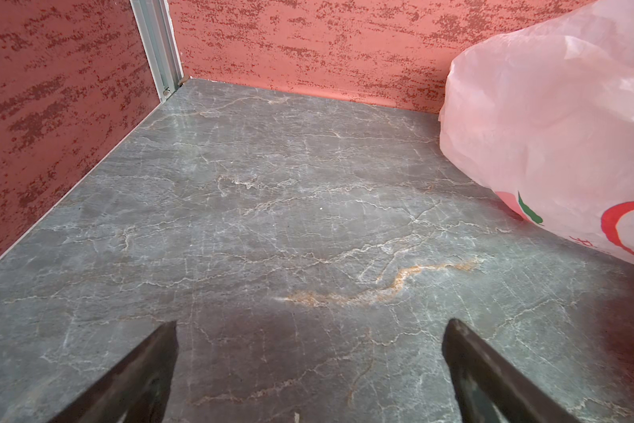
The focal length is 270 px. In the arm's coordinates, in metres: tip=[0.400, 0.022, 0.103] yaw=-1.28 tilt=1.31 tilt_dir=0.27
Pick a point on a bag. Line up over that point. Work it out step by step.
Bag: pixel (571, 152)
Where the gripper would land: (295, 405)
Gap right in the picture: about 0.194 m
Gap up in the picture: about 0.121 m
Picture right, in the arm's axes = (cos(yaw), sin(yaw)) = (cos(-1.28), sin(-1.28)) = (0.287, -0.958)
Picture up, in the arm's axes = (-sin(yaw), cos(yaw)) = (0.958, 0.287)
Move = gap right * picture right + gap up * picture up = 0.194 * (0.287, -0.958) + 0.121 * (0.958, 0.287) = (0.172, -0.151) m
New position = tip + move = (0.400, 0.022) + (0.172, -0.151) = (0.572, -0.129) m
Distance to move = sqrt(0.172^2 + (-0.151)^2) = 0.229 m
Already lined up (within 0.02 m)? 0.229 >= 0.02, so no
